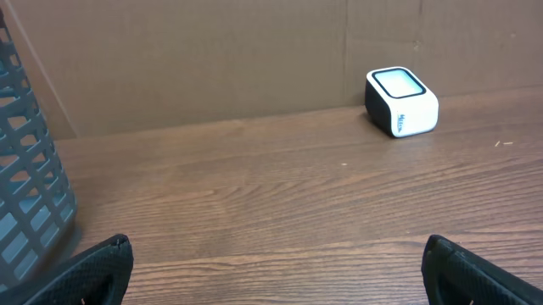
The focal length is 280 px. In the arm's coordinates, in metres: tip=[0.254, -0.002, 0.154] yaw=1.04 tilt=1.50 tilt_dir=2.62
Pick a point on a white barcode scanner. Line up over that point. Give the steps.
White barcode scanner: pixel (402, 106)
Where the gripper would land: below the image
Offset right in the image ≈ 0.207 m
Offset up in the image ≈ 0.368 m
Image right, in the arm's axes = (cos(yaw), sin(yaw)) = (cos(1.04), sin(1.04)) = (0.506, 0.862)
Image up, in the arm's axes = (-sin(yaw), cos(yaw)) = (-0.862, 0.506)
Move = offset right × image right + offset up × image up = 0.207 × (0.506, 0.862) + 0.368 × (-0.862, 0.506) = (-0.212, 0.365) m
New position = tip + move = (0.254, -0.002) + (-0.212, 0.365) = (0.042, 0.363) m
Distance to move = √((-0.212)² + 0.365²) = 0.422 m
Lined up before moving (within 0.02 m)? 0.422 ≥ 0.02, so no
